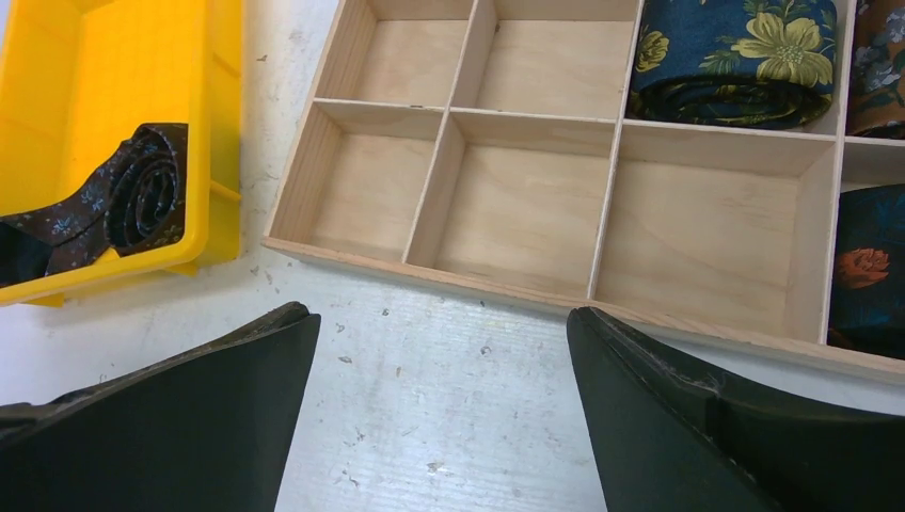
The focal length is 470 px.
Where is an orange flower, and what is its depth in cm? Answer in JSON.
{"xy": [870, 277], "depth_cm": 21.8}
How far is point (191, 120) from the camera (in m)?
0.353
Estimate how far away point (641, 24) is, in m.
0.280
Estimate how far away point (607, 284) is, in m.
0.294
